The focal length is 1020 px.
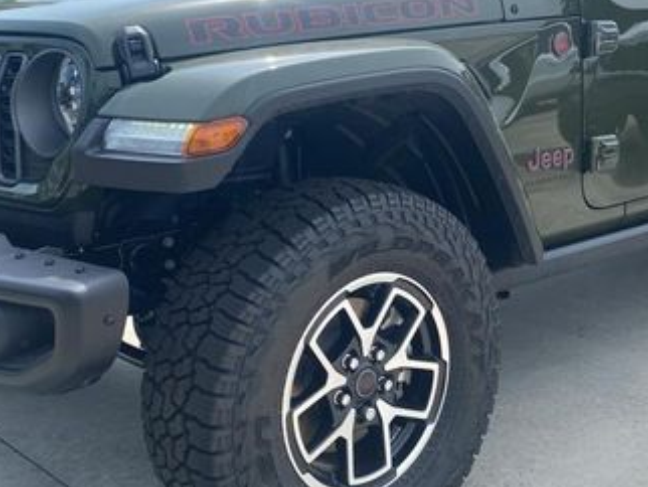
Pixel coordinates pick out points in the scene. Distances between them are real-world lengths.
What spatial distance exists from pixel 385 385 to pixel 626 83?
1.30 m

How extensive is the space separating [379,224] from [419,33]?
574 millimetres

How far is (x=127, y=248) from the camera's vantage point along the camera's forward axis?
8.69 ft

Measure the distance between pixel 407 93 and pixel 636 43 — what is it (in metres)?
1.00

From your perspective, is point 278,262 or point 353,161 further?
point 353,161

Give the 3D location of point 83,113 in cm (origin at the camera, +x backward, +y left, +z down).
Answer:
(-228, 53, -29)

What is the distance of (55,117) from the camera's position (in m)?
2.41

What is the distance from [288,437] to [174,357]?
0.33 metres

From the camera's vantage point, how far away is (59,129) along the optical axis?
2.40 metres

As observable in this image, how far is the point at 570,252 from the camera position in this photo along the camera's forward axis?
310 cm

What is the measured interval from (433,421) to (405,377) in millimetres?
144

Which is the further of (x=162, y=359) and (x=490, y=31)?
(x=490, y=31)

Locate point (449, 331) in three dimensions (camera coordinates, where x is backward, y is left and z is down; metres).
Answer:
(-2.59, -0.32, 0.22)

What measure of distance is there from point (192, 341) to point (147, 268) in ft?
1.94

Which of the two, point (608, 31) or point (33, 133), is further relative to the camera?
point (608, 31)

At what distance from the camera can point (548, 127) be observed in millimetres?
2919

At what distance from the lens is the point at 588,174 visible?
10.1 feet

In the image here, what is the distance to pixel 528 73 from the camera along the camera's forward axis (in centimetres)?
284

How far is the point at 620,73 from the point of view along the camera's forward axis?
309cm

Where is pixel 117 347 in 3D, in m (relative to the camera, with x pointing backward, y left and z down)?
(-2.19, 0.43, 0.22)

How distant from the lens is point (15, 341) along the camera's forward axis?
219 centimetres
